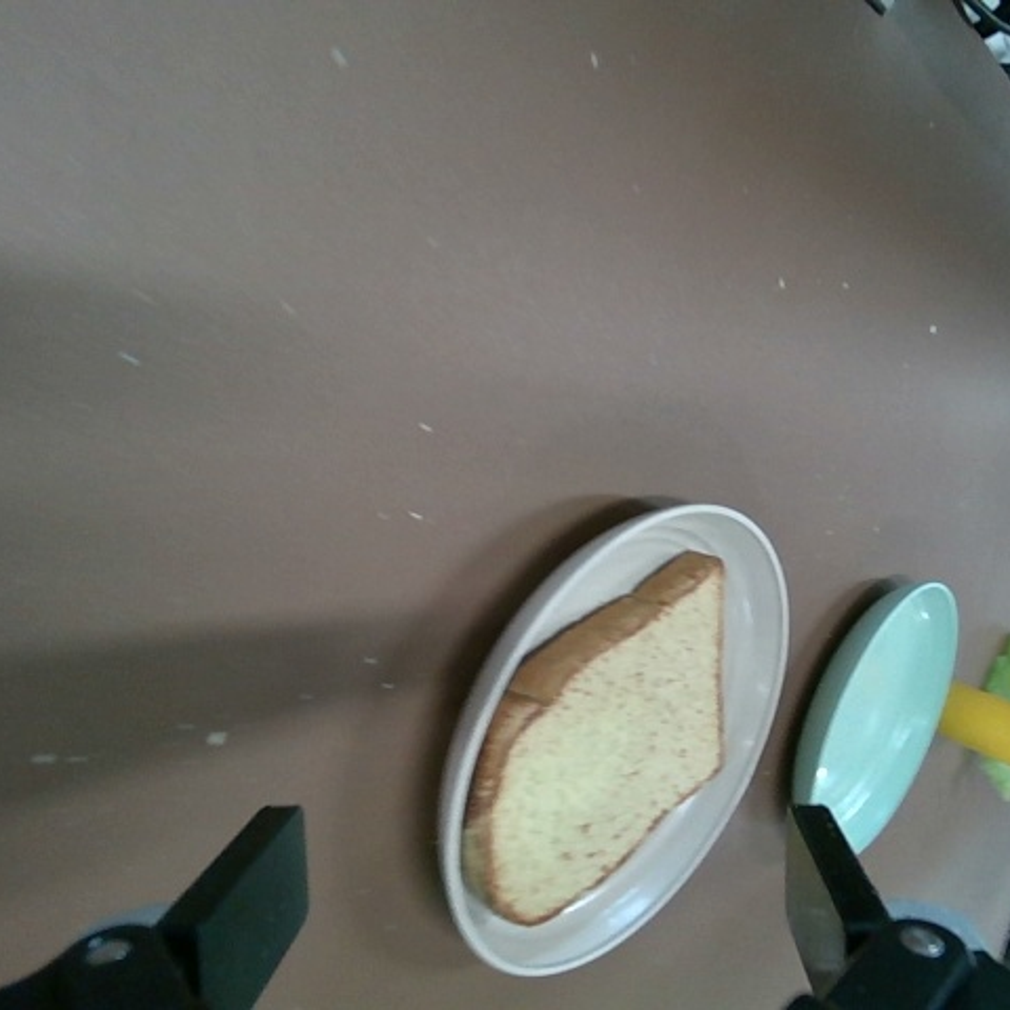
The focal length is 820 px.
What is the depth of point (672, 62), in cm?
27.9
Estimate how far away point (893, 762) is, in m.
0.614
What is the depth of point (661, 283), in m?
0.305
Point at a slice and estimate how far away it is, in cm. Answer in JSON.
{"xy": [615, 737], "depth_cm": 32.4}
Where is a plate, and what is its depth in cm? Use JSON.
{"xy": [764, 609], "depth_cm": 38.7}
